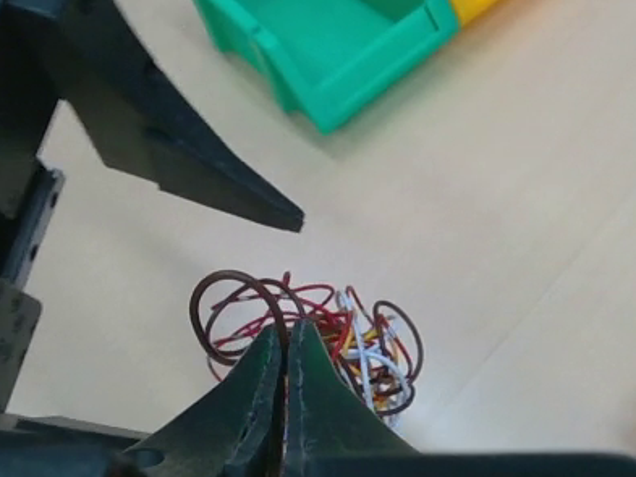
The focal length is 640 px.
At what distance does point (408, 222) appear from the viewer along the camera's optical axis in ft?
1.30

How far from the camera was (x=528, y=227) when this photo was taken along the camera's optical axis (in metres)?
0.38

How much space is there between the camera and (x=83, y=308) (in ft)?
1.39

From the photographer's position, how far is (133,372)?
15.39 inches

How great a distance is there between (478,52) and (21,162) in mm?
351

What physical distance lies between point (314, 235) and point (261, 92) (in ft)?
0.44

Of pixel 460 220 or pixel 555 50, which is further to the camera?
pixel 555 50

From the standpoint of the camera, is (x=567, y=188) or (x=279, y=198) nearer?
(x=279, y=198)

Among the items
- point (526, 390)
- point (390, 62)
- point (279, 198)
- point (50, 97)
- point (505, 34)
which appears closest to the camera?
point (50, 97)

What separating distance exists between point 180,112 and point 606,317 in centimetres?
25.6

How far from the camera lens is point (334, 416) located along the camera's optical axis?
0.293 ft

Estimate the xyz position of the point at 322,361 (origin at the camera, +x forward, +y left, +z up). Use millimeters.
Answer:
(115, -1, -22)

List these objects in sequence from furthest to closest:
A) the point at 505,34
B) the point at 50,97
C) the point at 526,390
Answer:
the point at 505,34
the point at 526,390
the point at 50,97

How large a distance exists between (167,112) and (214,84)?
31.4cm

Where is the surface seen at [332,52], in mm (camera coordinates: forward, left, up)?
(478, -11, 138)

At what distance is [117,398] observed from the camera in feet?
1.26

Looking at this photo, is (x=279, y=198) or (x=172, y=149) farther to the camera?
(x=279, y=198)

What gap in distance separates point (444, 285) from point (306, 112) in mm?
139

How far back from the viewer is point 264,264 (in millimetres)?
406

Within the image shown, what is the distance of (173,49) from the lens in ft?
1.72

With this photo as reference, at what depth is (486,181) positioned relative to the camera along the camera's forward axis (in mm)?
398

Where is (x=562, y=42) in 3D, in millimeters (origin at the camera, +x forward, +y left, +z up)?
(436, -165, 133)

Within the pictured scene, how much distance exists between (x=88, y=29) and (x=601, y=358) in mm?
290
